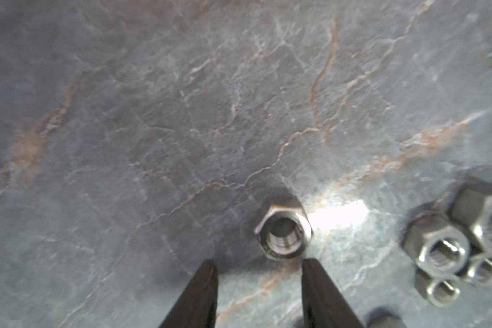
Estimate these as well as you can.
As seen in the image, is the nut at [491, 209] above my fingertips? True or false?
True
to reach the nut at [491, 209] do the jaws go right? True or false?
True
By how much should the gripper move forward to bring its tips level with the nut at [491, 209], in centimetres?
0.8 centimetres
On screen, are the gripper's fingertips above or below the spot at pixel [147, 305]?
Above
